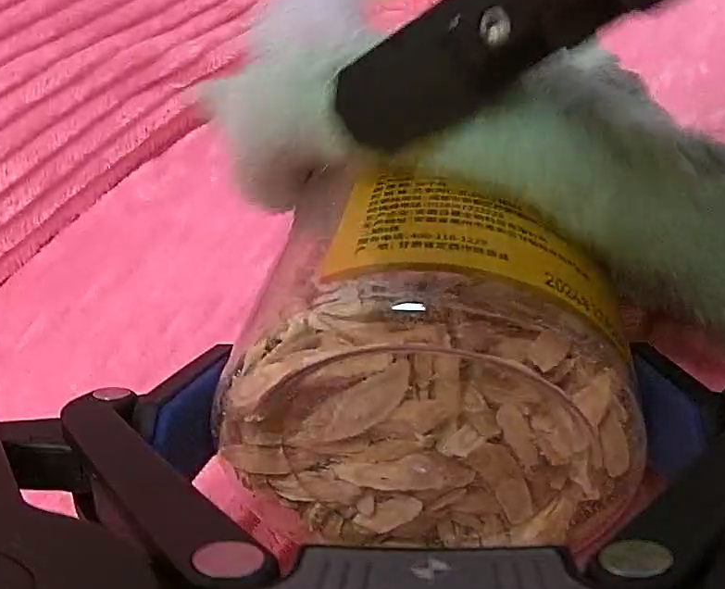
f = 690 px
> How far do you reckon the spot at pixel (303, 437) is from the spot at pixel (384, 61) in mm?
about 68 millimeters
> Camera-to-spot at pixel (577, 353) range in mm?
about 103 millimeters
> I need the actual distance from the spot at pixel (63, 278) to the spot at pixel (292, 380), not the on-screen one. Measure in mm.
about 349 millimeters
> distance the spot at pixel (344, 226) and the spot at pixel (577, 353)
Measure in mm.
about 47 millimeters
